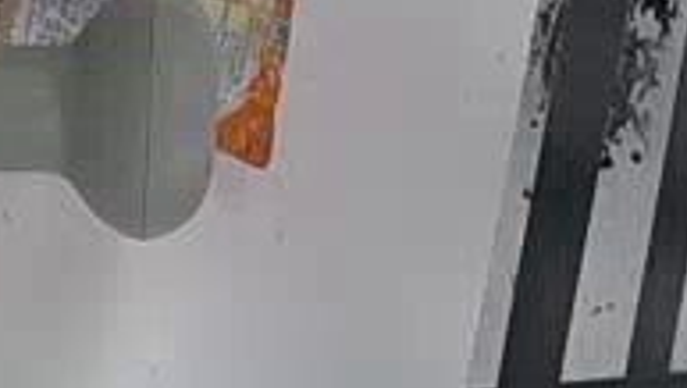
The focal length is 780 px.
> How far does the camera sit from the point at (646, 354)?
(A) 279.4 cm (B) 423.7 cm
A
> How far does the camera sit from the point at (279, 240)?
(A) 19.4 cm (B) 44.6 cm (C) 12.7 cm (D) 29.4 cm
B
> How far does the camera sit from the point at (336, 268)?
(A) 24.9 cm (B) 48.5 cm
B
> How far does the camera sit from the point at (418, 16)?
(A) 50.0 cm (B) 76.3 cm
A
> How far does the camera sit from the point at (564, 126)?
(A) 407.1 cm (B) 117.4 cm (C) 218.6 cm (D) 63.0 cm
C
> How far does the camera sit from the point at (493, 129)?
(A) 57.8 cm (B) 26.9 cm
A
